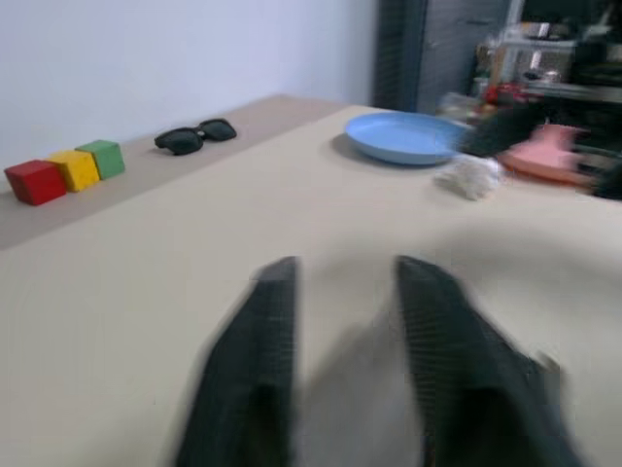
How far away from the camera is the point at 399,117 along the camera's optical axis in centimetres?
66.7

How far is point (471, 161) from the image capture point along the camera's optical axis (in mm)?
444

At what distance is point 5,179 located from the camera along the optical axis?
1.708ft

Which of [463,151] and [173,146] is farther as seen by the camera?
[173,146]

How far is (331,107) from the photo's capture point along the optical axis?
818mm

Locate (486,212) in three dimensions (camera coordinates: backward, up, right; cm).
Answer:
(-42.0, 2.6, 19.1)

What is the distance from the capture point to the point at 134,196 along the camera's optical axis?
46.7 cm

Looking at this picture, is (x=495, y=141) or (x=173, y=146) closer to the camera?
(x=495, y=141)

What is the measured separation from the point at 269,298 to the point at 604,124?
0.245 m

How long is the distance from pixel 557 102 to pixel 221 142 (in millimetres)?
503

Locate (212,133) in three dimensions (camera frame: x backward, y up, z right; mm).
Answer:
(-629, 168, -163)

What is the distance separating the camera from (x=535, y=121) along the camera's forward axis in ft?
0.776

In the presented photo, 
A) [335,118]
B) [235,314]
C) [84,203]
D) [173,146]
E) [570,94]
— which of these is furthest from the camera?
[335,118]

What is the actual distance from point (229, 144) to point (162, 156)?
4.16 inches

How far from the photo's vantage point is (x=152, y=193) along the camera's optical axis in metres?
0.474

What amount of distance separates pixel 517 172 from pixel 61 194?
1.924 feet

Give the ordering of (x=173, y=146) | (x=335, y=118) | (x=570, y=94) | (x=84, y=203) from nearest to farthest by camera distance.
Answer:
(x=570, y=94)
(x=84, y=203)
(x=173, y=146)
(x=335, y=118)

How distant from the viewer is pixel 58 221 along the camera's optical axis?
0.418 m

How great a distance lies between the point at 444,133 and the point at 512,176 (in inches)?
5.89

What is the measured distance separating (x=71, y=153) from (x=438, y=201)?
0.463 metres

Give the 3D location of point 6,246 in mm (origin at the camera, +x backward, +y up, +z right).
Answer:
(-376, -11, -303)

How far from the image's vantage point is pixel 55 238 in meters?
0.386

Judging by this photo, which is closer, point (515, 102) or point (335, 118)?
point (515, 102)
